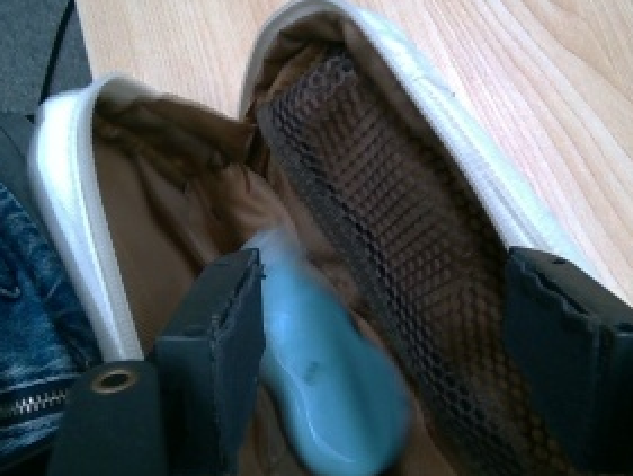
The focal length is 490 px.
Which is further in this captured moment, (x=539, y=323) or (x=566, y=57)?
(x=566, y=57)

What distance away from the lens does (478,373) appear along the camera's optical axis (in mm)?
112

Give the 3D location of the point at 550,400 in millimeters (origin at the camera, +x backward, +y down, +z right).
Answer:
(-79, 27, 39)

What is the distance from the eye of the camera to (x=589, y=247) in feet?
0.727

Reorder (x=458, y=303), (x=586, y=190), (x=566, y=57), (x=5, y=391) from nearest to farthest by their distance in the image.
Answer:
(x=458, y=303) → (x=5, y=391) → (x=586, y=190) → (x=566, y=57)

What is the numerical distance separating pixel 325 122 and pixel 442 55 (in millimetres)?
138

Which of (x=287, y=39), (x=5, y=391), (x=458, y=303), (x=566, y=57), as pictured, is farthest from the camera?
(x=566, y=57)

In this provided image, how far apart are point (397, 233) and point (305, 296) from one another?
56mm

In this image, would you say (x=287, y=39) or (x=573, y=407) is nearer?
(x=573, y=407)

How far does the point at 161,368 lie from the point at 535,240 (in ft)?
0.237

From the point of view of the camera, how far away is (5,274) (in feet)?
0.676

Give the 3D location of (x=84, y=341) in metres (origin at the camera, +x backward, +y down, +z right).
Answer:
(-0.201, 0.042, -0.093)

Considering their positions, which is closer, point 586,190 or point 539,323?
point 539,323

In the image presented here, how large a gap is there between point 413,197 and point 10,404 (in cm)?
16.3

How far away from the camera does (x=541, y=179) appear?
0.232m

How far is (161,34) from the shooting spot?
25.0 centimetres

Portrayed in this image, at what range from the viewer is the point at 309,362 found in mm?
173

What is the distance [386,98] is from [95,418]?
0.101 meters

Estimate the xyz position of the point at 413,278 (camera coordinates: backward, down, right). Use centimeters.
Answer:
(-14.0, 1.2, 2.8)

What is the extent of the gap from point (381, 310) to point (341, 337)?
3.0cm

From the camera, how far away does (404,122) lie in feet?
0.421

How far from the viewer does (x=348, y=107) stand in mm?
140

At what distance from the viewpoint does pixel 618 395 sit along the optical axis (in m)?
0.067
